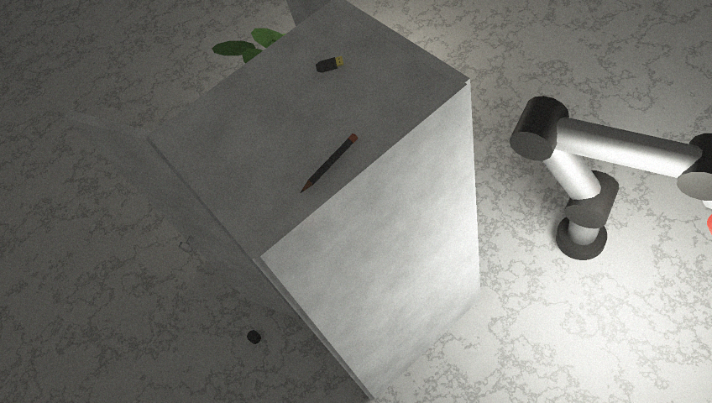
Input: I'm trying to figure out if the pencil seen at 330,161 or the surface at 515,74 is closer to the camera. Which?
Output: the pencil seen at 330,161
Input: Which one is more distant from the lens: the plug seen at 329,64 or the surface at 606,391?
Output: the surface at 606,391
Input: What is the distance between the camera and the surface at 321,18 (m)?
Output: ~0.762 m
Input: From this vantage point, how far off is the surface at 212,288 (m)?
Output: ~1.377 m
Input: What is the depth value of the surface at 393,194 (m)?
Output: ~0.688 m
